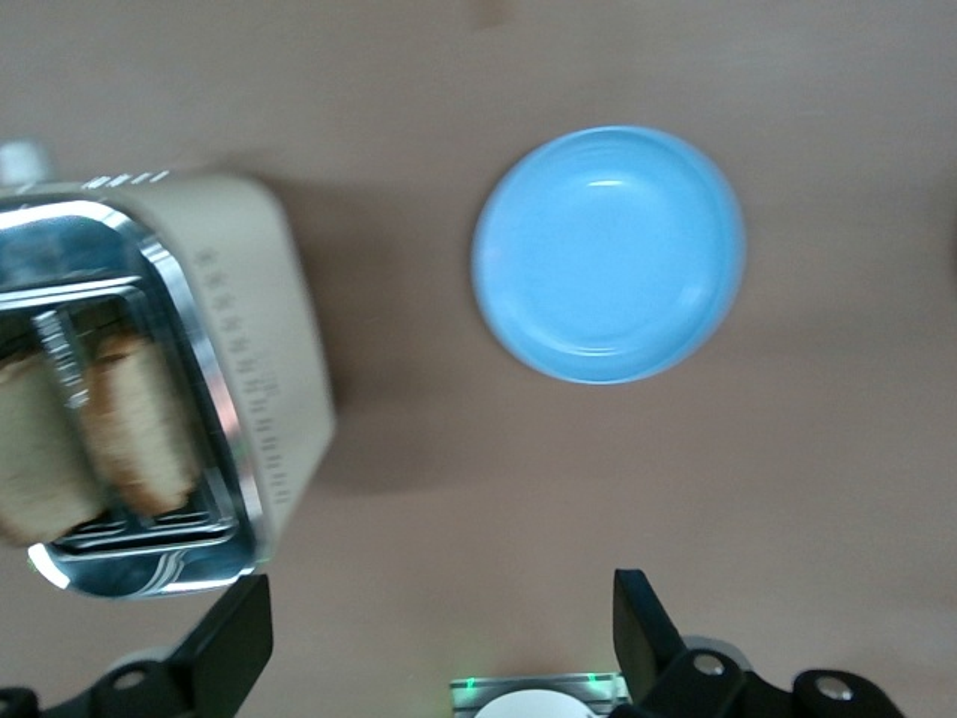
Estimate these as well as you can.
- To move away from the blue plate at pixel 609,247, should the gripper go up or down in the image?
Options: up | down
- down
- I need the bread slice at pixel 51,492 at the blue plate at pixel 609,247. Do I move it left or right in the picture?
Options: right | left
- right
- Right or left — which way should the gripper go to line up with the toaster?
Options: left | right
- left
- If the robot picked up the toaster and carried it to the blue plate at pixel 609,247, would that object end up farther from the camera or closer to it than where it started?
Options: farther | closer
- farther
- If the camera-carrying gripper advances 400 millimetres, do the fingertips travel past the point even with the bread slice?
Options: No | Yes
- Yes
- Relative to the blue plate at pixel 609,247, is the bread slice up or down in the image?
Options: up | down
- down
- To reach the toaster, does the gripper need to move down or up in the image?
Options: down | up
- up
